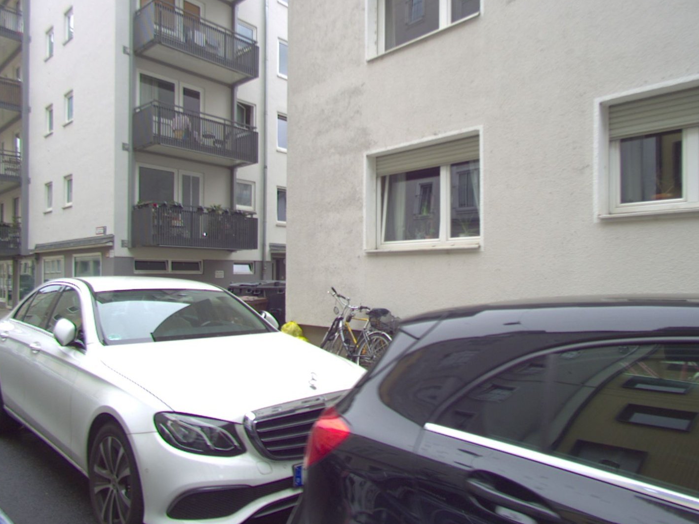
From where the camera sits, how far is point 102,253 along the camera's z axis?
15.0 meters

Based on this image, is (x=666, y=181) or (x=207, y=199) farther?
(x=207, y=199)

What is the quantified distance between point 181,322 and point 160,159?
11650 mm

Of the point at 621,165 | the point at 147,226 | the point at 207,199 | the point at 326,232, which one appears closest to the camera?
the point at 621,165

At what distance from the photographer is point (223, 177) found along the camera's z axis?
1706 cm

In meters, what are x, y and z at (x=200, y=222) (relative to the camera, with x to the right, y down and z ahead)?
(-4.86, -1.25, 16.45)

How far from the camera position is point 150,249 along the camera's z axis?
49.8 feet

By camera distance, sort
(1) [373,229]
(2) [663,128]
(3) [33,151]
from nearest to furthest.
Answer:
(2) [663,128], (1) [373,229], (3) [33,151]

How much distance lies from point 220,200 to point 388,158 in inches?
427

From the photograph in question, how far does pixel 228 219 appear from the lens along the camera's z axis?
16.3 metres

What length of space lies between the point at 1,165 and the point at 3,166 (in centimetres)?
310

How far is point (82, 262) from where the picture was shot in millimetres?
16691

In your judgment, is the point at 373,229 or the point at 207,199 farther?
the point at 207,199

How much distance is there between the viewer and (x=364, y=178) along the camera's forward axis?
24.3 ft

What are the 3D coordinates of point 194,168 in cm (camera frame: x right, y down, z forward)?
(-501, -294, 1626)

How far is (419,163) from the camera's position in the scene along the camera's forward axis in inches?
272

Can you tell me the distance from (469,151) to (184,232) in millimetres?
10244

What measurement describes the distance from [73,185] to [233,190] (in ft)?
16.8

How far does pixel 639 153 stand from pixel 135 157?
538 inches

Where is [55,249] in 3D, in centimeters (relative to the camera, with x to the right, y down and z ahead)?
(-991, -39, 1719)

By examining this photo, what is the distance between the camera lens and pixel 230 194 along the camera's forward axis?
1719 centimetres

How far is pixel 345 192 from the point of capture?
25.3 ft

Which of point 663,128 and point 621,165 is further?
point 621,165
